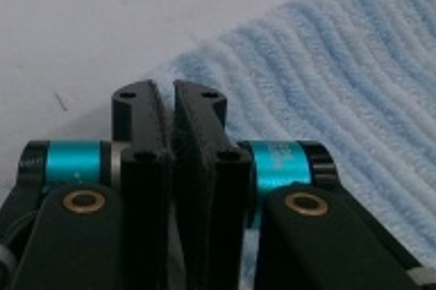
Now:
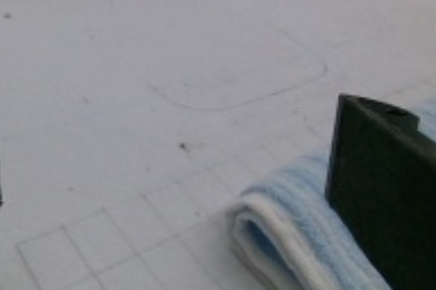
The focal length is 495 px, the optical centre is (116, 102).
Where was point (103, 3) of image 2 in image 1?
out of view
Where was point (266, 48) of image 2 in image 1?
out of view
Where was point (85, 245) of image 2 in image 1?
out of view
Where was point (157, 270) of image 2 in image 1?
out of view
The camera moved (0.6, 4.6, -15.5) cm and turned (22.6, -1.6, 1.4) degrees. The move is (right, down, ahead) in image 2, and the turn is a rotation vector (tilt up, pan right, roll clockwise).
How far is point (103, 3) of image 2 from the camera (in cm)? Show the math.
Same point in image 1: out of view, so can't triangulate
Depth: about 37.0 cm
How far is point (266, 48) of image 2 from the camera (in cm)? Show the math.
Same point in image 1: out of view, so can't triangulate
Depth: about 35.2 cm
